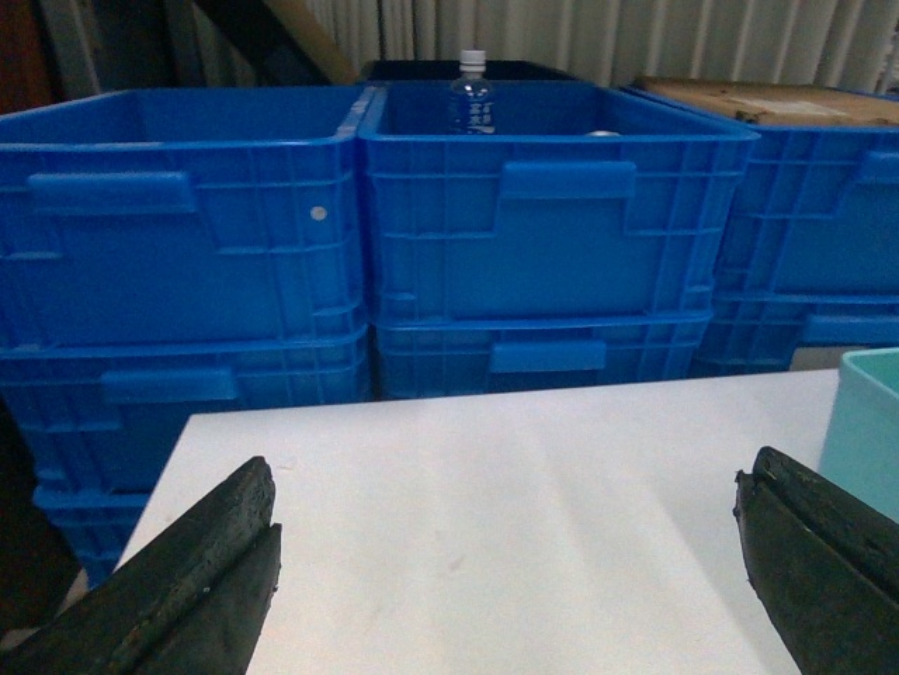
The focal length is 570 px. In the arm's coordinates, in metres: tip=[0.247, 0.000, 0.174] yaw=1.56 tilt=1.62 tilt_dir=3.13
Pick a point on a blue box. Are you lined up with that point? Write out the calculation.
Blue box: pixel (454, 359)
Where the gripper would land if it went straight down: below the image
Error right in the image: about -0.010 m
Error up in the image: about 0.374 m
Image right, in the arm's axes = (cos(yaw), sin(yaw)) = (cos(1.56), sin(1.56)) = (0.011, 1.000)
Image up, in the arm's axes = (-sin(yaw), cos(yaw)) = (-1.000, 0.011)
Move = error right * image right + error up * image up = -0.010 * (0.011, 1.000) + 0.374 * (-1.000, 0.011) = (-0.374, -0.006) m
Goal = tip + move = (0.247, 0.000) + (-0.374, -0.006) = (-0.127, -0.006) m
Length of the move = sqrt((-0.374)^2 + (-0.006)^2) = 0.374 m
Lined up (within 0.02 m)? 0.374 >= 0.02, so no
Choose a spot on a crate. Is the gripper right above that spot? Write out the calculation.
Crate: pixel (538, 218)
Where the gripper would land if it went straight down: below the image
Error right in the image: about 0.058 m
Error up in the image: about 0.375 m
Image right, in the arm's axes = (cos(yaw), sin(yaw)) = (cos(1.56), sin(1.56)) = (0.011, 1.000)
Image up, in the arm's axes = (-sin(yaw), cos(yaw)) = (-1.000, 0.011)
Move = error right * image right + error up * image up = 0.058 * (0.011, 1.000) + 0.375 * (-1.000, 0.011) = (-0.374, 0.062) m
Goal = tip + move = (0.247, 0.000) + (-0.374, 0.062) = (-0.127, 0.062) m
Length of the move = sqrt((-0.374)^2 + 0.062^2) = 0.379 m
Lined up (within 0.02 m)? 0.379 >= 0.02, so no
